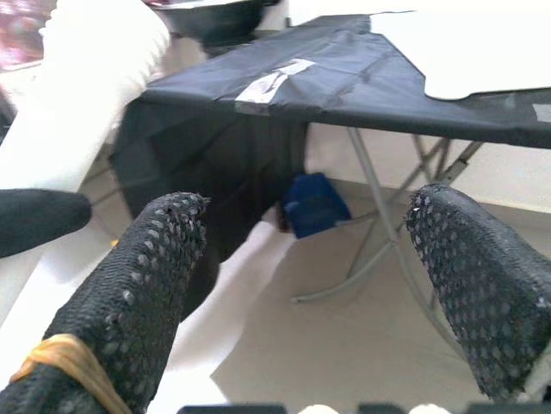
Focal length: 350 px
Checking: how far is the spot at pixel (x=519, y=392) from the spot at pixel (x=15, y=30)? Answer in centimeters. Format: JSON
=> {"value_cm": 114.3}
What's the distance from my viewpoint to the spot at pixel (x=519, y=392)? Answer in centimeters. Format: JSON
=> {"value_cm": 6.1}
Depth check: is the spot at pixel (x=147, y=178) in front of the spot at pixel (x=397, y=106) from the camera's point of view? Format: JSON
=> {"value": false}
